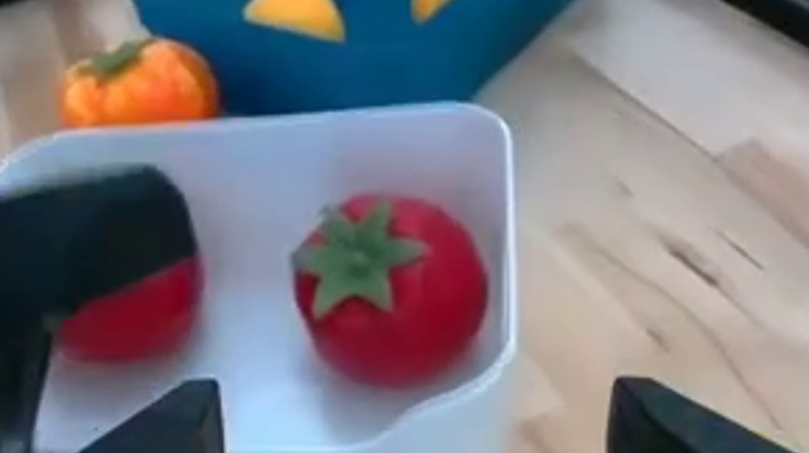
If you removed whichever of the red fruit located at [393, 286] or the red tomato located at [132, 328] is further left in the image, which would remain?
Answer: The red fruit.
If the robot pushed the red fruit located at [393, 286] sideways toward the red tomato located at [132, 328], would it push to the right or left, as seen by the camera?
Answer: Left.
